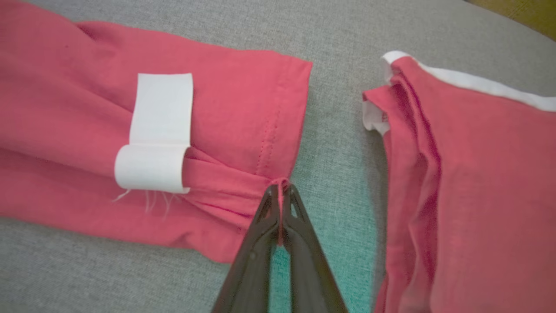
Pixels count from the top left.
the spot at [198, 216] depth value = 10.2 centimeters
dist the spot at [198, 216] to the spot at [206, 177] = 2.0 centimeters
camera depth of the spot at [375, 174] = 12.4 centimeters
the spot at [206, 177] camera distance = 9.6 centimeters
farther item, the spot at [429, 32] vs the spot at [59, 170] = The spot at [429, 32]
